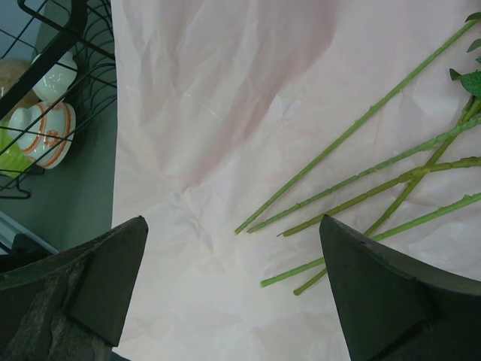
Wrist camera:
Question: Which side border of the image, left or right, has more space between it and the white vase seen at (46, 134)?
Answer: Right

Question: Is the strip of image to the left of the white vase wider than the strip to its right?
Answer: No

